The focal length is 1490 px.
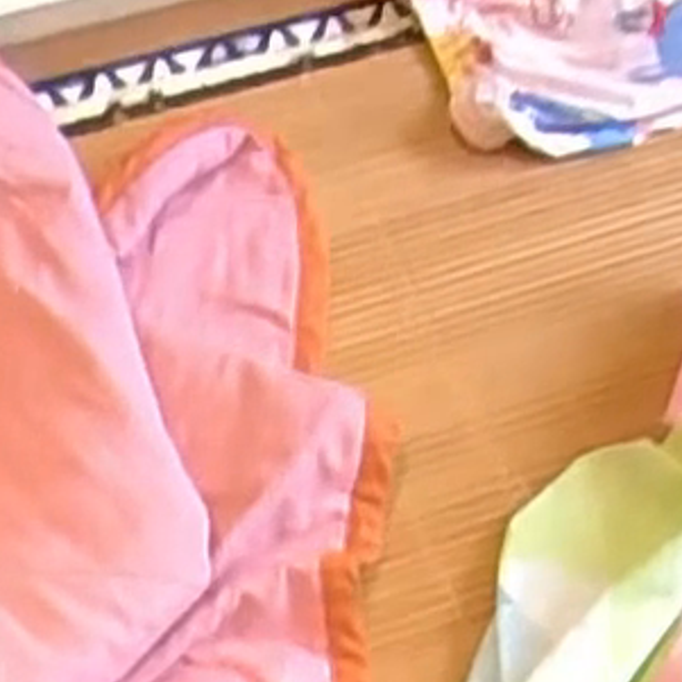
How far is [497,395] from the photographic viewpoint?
0.767m

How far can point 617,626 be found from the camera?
64.9 centimetres

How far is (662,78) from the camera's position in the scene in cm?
86.7

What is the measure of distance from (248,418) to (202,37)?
0.272m

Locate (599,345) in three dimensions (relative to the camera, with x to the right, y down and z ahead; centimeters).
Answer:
(13.4, 0.3, 78.0)

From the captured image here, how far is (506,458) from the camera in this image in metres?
0.746

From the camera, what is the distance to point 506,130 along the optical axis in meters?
0.833

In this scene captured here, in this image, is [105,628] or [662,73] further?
[662,73]

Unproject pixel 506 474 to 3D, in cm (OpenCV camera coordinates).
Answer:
(8.2, 6.6, 73.9)

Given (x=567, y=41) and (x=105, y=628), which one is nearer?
(x=105, y=628)

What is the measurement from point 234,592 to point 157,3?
1.197 ft

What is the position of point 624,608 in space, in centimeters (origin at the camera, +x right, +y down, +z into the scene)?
(12.3, 11.7, 65.1)

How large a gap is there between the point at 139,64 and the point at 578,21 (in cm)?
25.7

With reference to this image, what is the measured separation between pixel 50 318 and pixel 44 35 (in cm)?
21.6

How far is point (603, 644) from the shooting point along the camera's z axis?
64.7cm

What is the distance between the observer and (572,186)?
83.4 centimetres

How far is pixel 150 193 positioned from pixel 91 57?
13.1 centimetres

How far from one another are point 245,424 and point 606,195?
0.834 feet

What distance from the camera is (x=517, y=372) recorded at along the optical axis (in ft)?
2.537

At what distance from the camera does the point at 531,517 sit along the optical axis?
70.2 cm
